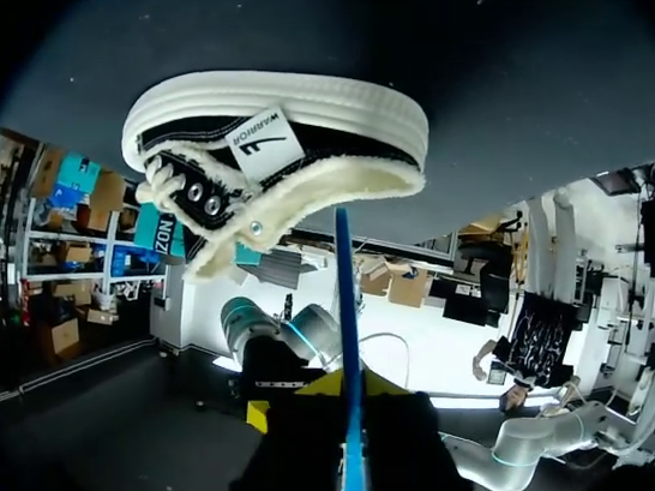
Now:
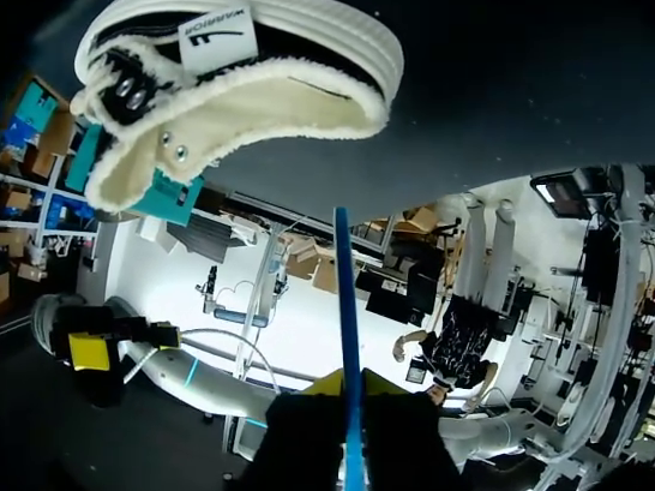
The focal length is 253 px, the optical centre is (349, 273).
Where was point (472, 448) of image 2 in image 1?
[545, 446]
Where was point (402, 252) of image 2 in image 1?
[471, 255]
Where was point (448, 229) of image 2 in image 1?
[511, 225]
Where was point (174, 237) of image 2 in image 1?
[244, 270]
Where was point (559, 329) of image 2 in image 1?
[632, 309]
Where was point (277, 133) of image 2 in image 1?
[336, 200]
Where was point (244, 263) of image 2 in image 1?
[318, 287]
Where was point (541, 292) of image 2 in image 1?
[610, 272]
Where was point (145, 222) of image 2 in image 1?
hidden
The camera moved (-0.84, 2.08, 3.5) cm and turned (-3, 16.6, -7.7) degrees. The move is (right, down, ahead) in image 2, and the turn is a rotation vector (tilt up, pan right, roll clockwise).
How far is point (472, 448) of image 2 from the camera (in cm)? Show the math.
Same point in image 1: (545, 446)
Lens distortion: too large to triangulate
Estimated depth ≈ 42.1 cm
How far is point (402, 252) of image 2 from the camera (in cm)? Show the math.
Same point in image 1: (471, 255)
Lens distortion: too large to triangulate
Estimated depth ≈ 247.8 cm
